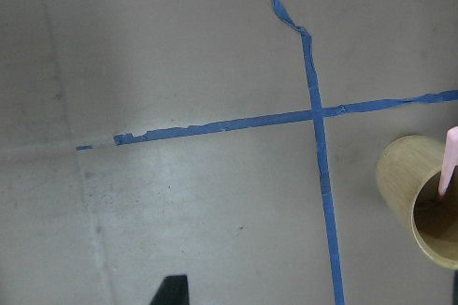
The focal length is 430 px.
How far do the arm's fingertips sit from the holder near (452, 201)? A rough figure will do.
29 cm
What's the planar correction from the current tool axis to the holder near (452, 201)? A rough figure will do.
right 15 cm, down 4 cm
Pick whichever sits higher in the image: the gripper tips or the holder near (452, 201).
the holder near (452, 201)
